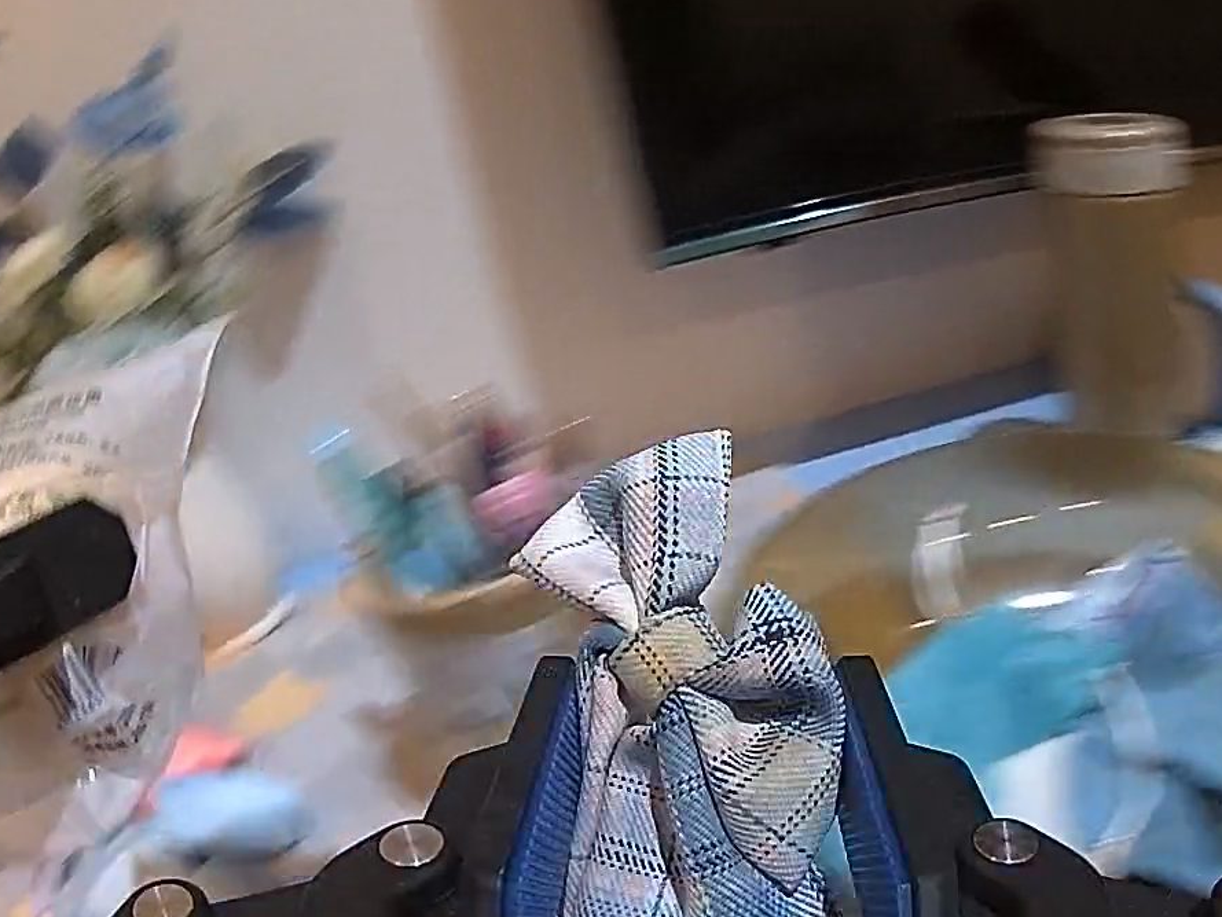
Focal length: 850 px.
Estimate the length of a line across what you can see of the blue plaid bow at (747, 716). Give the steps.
Physical size ≈ 3.5 cm
Opposite edges: (581, 737), (845, 705)
Size in the image = sqrt((845 - 581)^2 + (737 - 705)^2) = 266 px
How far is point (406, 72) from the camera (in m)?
0.440
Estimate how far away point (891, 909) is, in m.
0.072
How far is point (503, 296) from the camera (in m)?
0.513
